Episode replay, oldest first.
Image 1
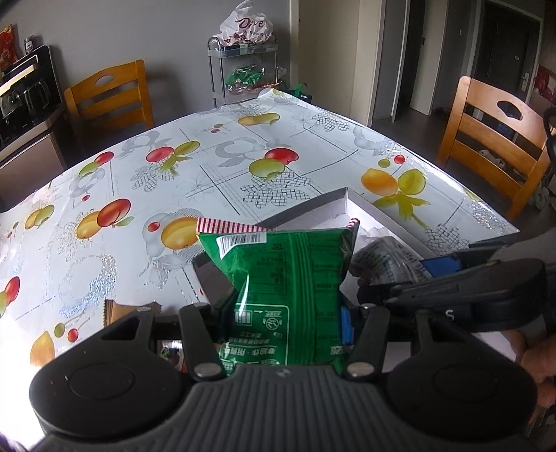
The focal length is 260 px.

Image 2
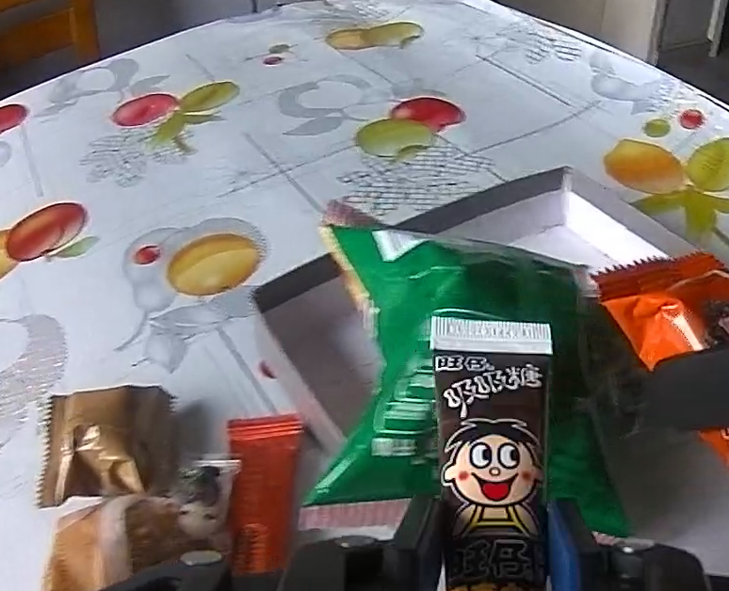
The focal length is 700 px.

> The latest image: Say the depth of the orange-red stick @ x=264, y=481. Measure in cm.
The distance from the camera to the orange-red stick @ x=264, y=481 is 26.6 centimeters.
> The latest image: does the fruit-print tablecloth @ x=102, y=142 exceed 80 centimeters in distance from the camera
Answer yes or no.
no
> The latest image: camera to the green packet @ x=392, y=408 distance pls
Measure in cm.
The green packet @ x=392, y=408 has a depth from the camera of 20.6 centimeters.
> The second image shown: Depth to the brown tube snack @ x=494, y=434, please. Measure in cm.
From where the picture was taken, the brown tube snack @ x=494, y=434 is about 16.1 centimeters away.
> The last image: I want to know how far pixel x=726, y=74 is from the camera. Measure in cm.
From the look of it, pixel x=726, y=74 is 229.3 centimeters from the camera.
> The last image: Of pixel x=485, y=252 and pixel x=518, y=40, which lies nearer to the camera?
From the camera's viewpoint, the closer of pixel x=485, y=252 and pixel x=518, y=40 is pixel x=485, y=252.
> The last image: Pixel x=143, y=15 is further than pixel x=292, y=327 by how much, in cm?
From the camera, pixel x=143, y=15 is more distant than pixel x=292, y=327 by 107.0 centimeters.
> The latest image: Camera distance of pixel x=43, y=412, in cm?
The range from the camera to pixel x=43, y=412 is 31.7 centimeters.
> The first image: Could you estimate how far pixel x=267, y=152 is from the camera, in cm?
Measured from the camera, pixel x=267, y=152 is 41.5 centimeters away.
